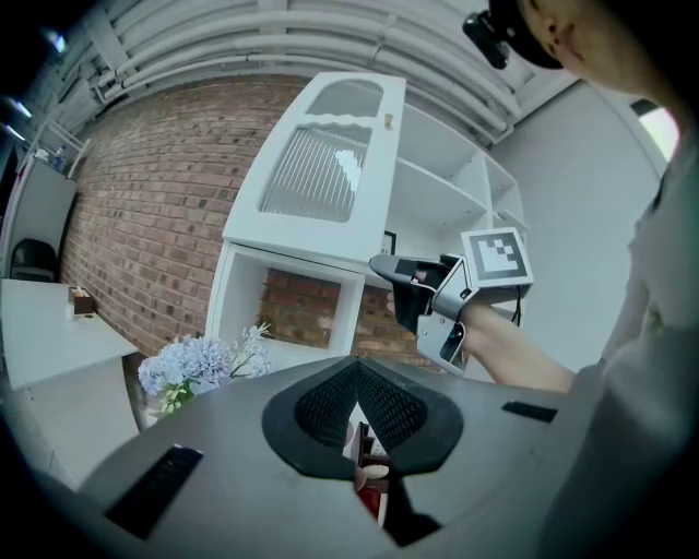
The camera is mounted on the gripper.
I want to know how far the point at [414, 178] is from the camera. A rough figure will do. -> Depth: 42 cm.
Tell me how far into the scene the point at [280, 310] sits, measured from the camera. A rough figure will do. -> Depth: 57 cm.
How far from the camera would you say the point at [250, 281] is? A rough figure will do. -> Estimated at 38 cm.
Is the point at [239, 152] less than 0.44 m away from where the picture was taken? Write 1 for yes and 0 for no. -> 0
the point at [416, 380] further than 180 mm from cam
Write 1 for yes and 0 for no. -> 0
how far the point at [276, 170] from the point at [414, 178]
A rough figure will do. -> Roughly 37 cm.
